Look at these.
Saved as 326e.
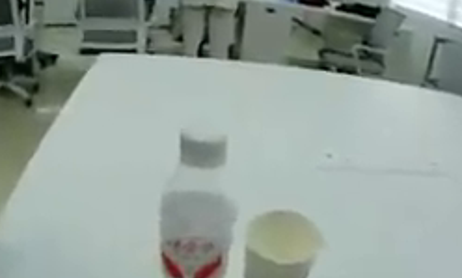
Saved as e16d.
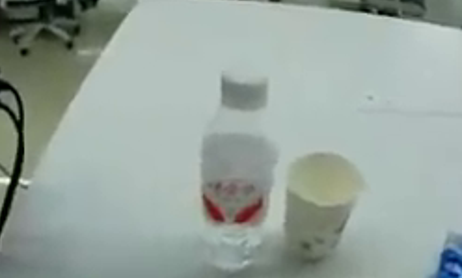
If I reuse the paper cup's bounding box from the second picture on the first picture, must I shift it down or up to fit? Down
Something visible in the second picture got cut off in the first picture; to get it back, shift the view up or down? Down
